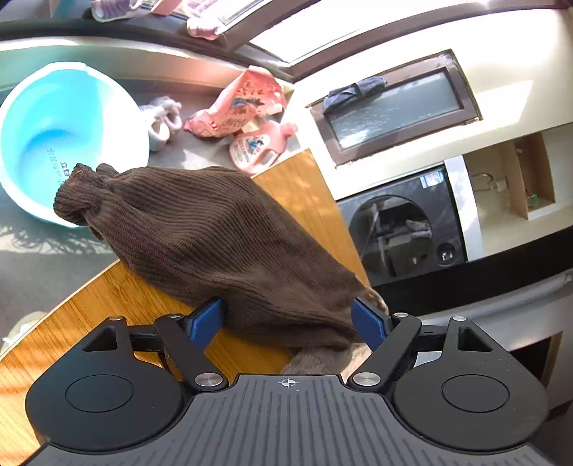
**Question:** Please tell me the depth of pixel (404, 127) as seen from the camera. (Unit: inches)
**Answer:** I'd say 52.5 inches.

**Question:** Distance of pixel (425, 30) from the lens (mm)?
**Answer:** Approximately 1018 millimeters.

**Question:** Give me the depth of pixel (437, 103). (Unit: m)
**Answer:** Depth: 1.203 meters.

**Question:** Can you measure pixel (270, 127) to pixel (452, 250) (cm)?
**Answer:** Straight line: 121.9 centimeters.

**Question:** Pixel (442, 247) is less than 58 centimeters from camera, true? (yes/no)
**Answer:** No

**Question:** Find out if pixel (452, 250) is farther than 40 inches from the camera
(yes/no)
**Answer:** Yes

